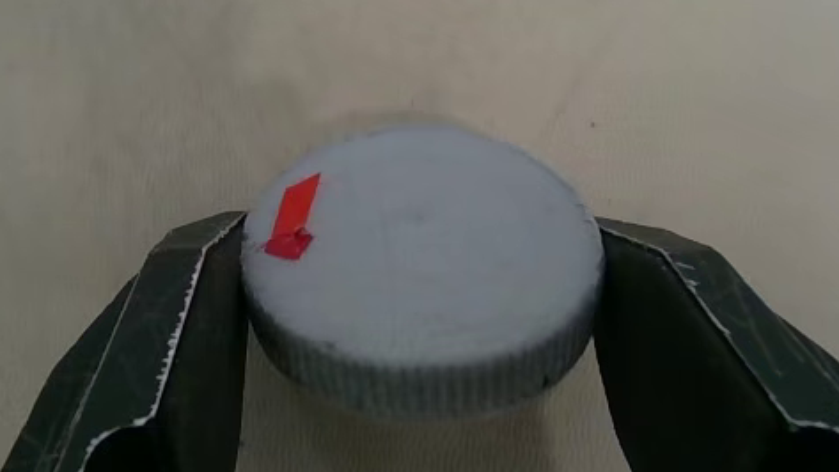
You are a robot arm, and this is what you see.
1. Could you tell me the width of the flat lid? Tell me briefly.
The width of the flat lid is 4.4 centimeters.
2. distance from camera to the flat lid? Tell me briefly.
Relative to the camera, the flat lid sits at a depth of 8.4 centimeters.
